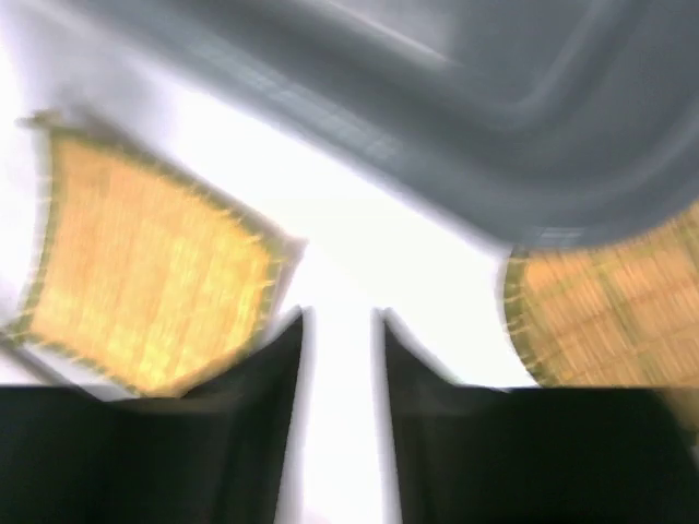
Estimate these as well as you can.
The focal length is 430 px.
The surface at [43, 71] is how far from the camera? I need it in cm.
That's 32.6 centimetres.
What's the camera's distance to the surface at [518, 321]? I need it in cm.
Looks like 26.0 centimetres.
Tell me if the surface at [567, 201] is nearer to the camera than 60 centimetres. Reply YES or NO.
YES
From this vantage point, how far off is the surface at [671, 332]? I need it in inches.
Depth: 9.8 inches.
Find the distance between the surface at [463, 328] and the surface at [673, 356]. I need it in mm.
My estimate is 122 millimetres.
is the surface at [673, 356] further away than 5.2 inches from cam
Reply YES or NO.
YES
